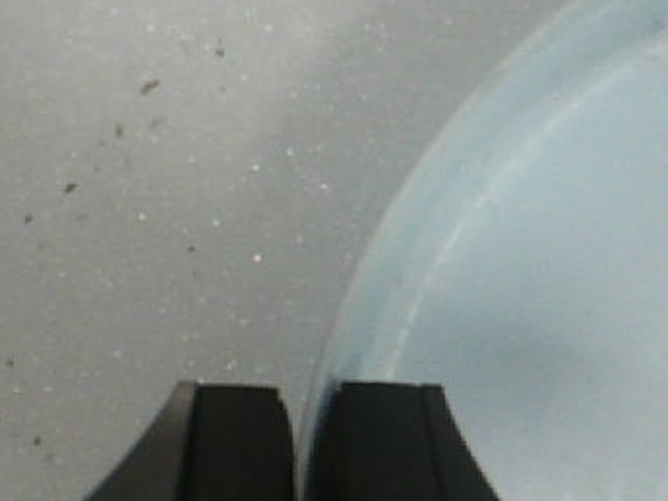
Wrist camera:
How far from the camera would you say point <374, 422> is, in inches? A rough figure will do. 4 in.
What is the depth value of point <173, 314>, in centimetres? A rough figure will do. Depth: 14 cm.
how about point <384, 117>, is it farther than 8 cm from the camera Yes
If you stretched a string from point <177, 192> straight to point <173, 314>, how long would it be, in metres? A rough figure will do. Around 0.02 m, point to point.
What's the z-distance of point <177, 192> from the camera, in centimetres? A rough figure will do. About 13 cm.
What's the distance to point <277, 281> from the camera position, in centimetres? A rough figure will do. The depth is 14 cm.
